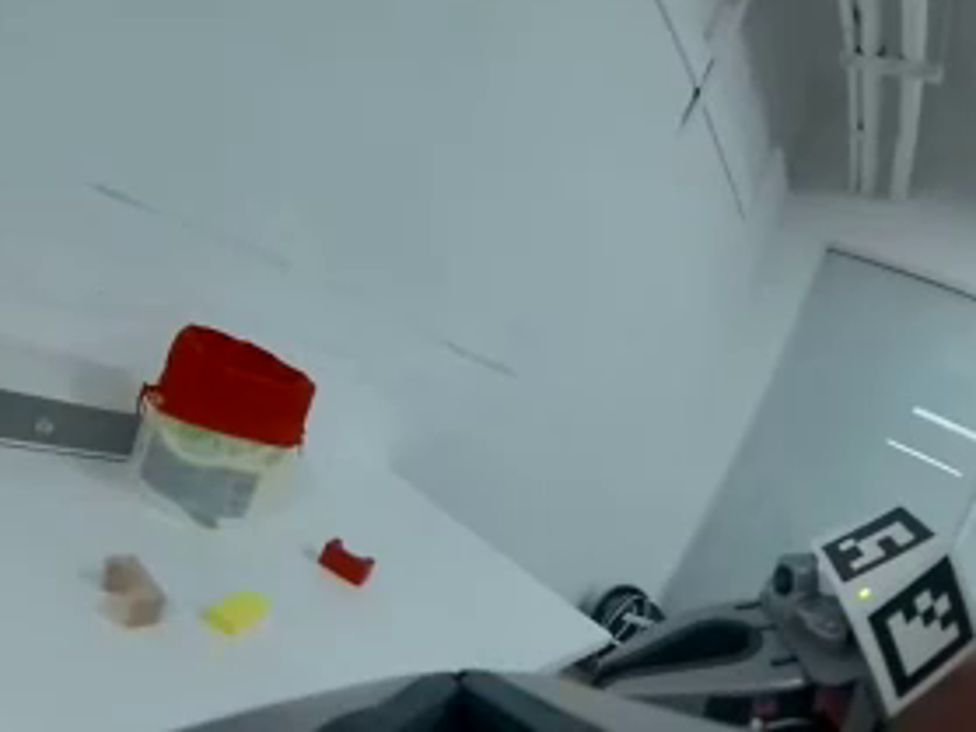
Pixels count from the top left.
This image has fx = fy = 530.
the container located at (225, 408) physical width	0.18 m
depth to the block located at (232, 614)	0.43 m
